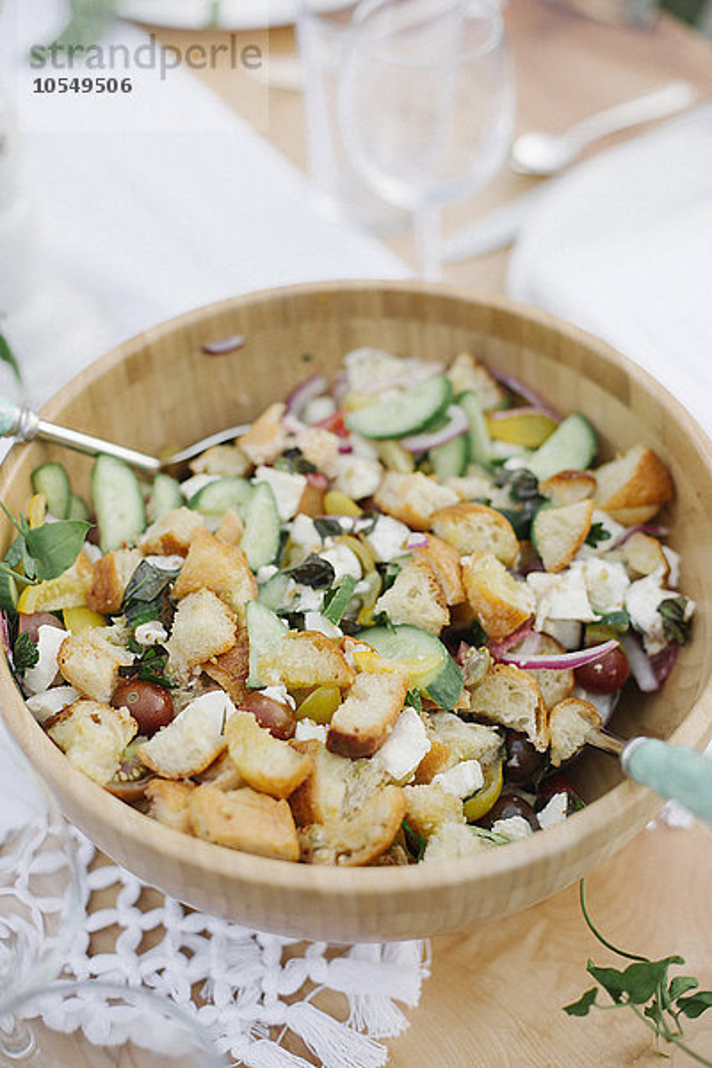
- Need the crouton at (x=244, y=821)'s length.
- 4.2 centimetres
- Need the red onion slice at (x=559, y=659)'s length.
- 5.4 centimetres
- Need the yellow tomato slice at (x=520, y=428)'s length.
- 3.2 centimetres
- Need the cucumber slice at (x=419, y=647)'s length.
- 4.7 centimetres
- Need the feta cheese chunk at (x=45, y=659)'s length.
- 2.8 centimetres
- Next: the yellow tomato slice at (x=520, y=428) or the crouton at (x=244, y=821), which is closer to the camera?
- the crouton
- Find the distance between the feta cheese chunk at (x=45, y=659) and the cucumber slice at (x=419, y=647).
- 15.4 centimetres
